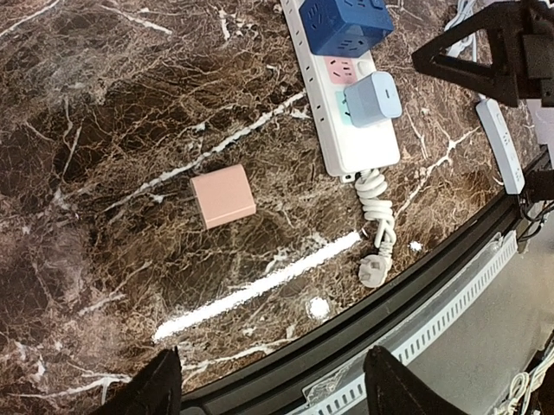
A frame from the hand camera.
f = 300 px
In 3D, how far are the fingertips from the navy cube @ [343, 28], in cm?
23.8 centimeters
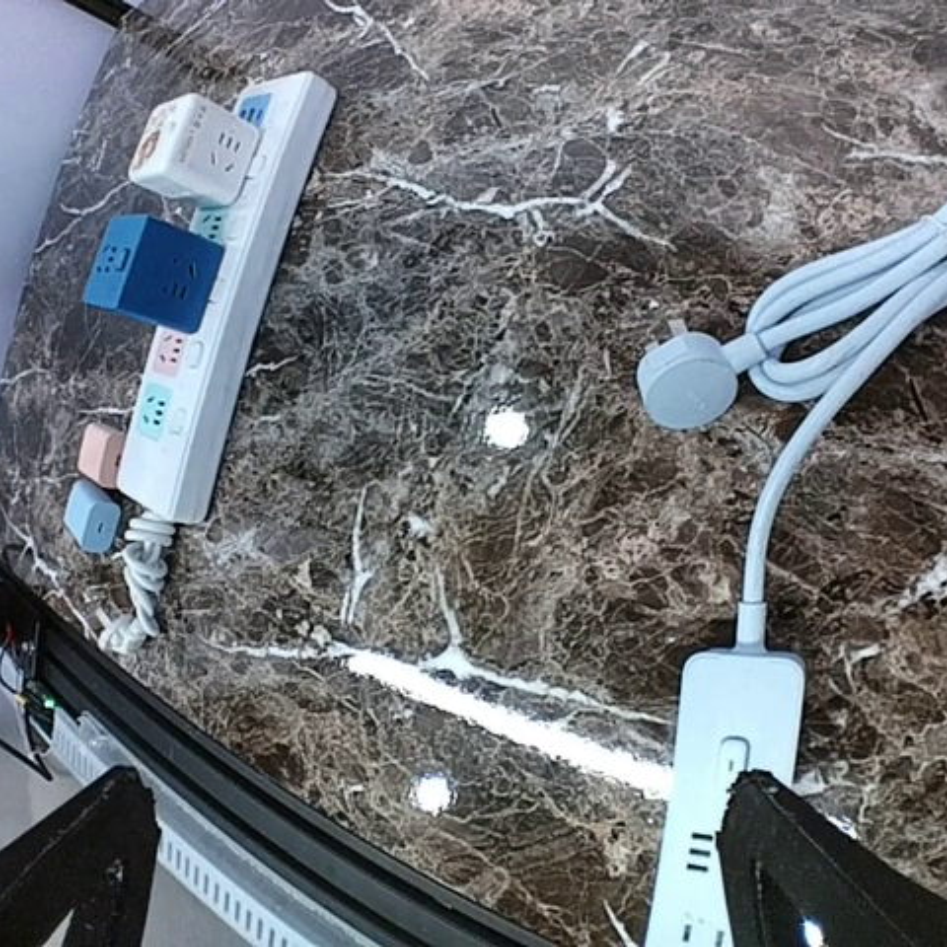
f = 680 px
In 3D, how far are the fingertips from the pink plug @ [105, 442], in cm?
44.4 centimeters
